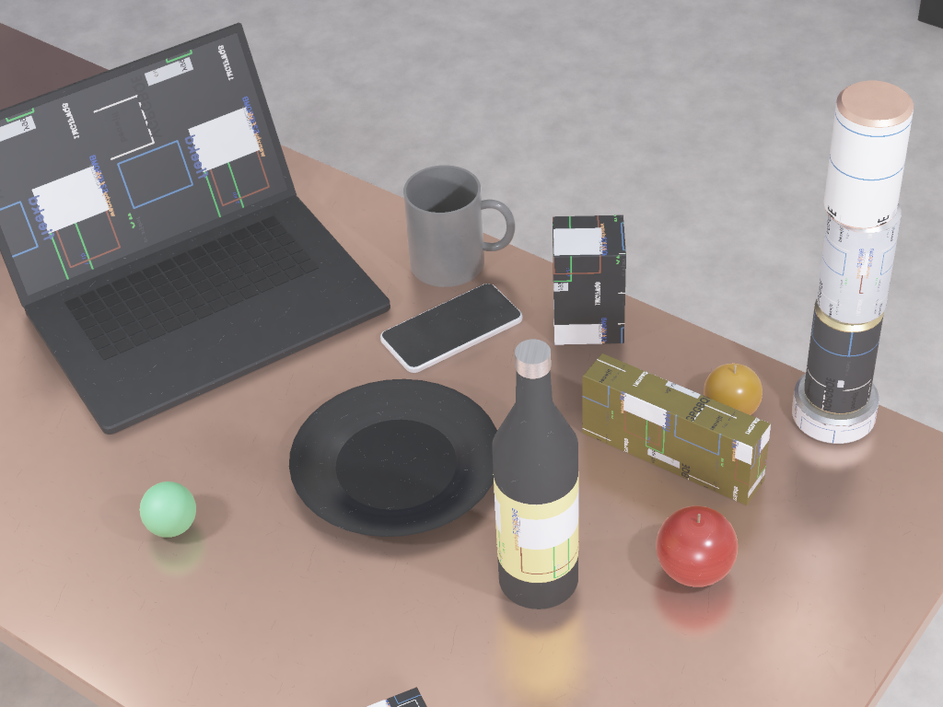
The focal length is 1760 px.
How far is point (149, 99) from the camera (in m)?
1.981
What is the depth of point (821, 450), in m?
1.778
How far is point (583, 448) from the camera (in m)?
1.794
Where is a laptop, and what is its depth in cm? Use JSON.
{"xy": [167, 232], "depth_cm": 202.5}
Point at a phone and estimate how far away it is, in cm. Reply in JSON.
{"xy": [450, 328], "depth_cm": 191.8}
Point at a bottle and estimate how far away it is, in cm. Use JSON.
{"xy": [536, 489], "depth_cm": 153.2}
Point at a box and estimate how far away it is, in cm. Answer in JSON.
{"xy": [588, 279], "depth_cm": 183.6}
